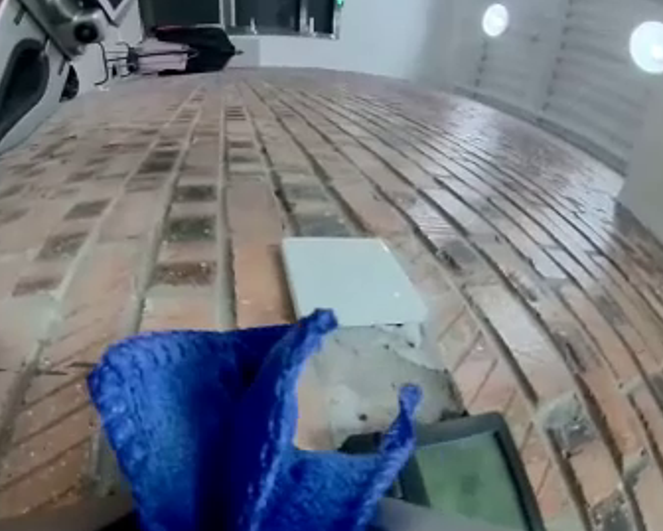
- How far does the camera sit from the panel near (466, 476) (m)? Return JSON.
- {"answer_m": 0.108}
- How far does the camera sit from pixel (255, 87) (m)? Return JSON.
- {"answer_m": 1.187}
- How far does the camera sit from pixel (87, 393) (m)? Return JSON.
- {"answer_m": 0.109}
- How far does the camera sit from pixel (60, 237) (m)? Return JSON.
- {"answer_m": 0.214}
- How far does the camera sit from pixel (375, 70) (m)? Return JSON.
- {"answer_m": 3.309}
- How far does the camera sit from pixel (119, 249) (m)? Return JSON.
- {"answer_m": 0.210}
